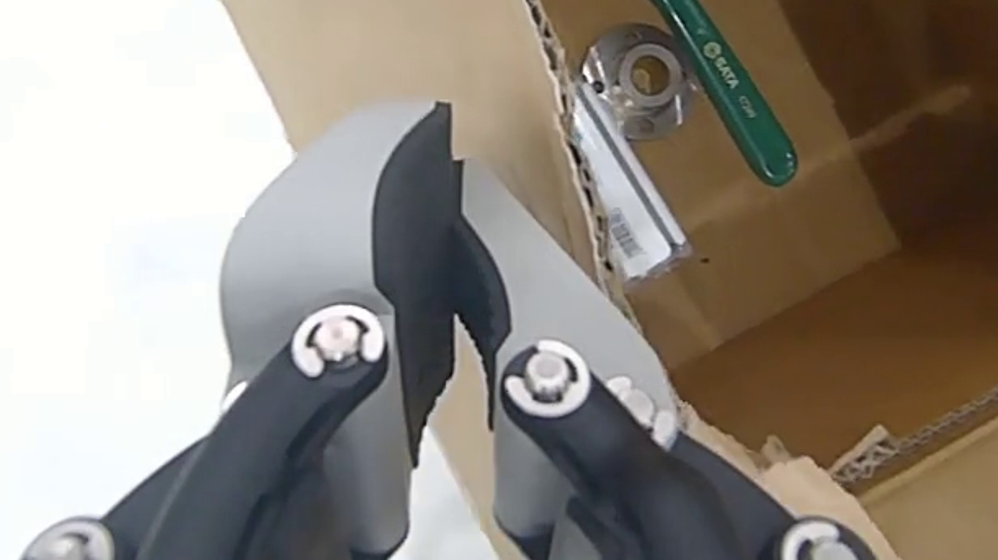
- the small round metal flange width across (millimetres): 42
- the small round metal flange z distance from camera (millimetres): 375
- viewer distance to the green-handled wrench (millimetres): 371
